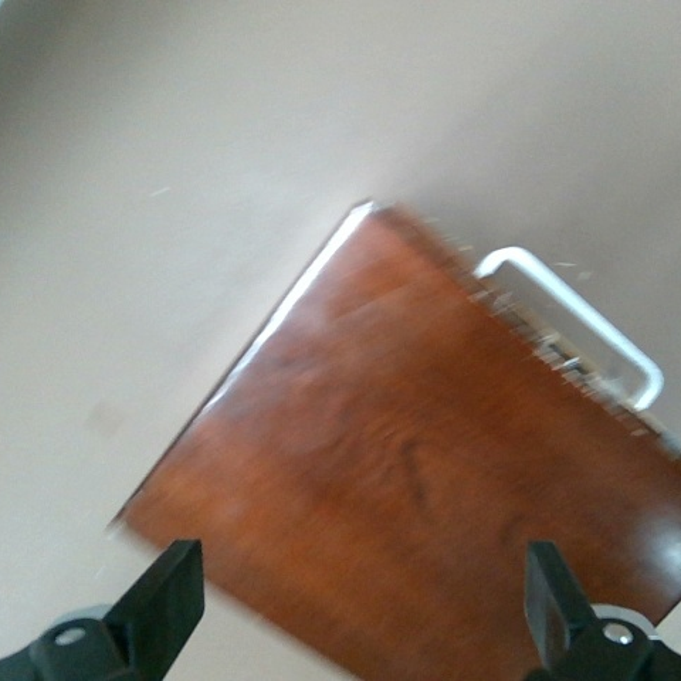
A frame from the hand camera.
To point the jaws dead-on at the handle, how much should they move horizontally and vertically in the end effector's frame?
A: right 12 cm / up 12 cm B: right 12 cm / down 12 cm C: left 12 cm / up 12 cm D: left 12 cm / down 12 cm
A: right 12 cm / up 12 cm
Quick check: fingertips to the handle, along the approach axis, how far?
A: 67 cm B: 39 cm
B: 39 cm
